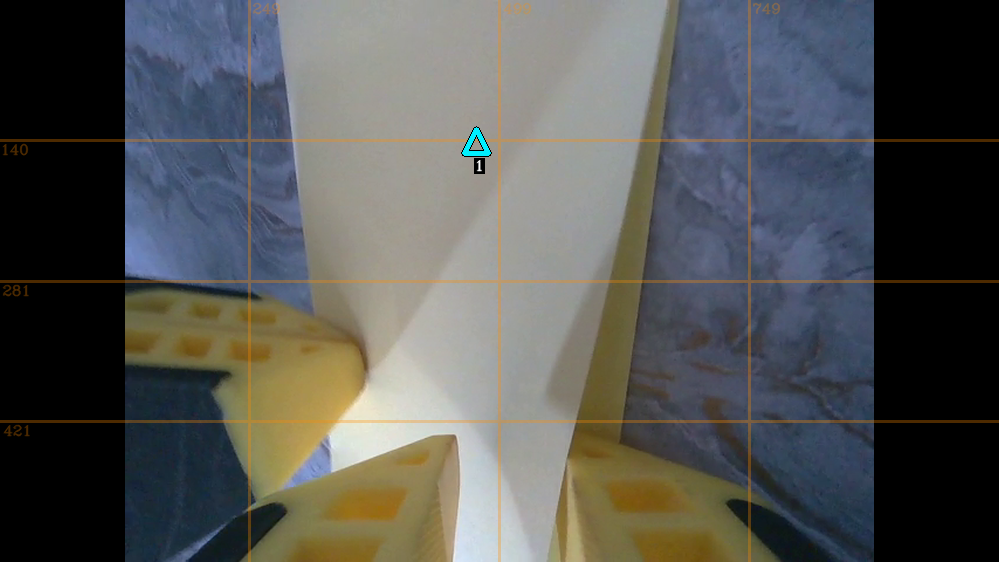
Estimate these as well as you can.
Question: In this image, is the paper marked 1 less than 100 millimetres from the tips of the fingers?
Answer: yes

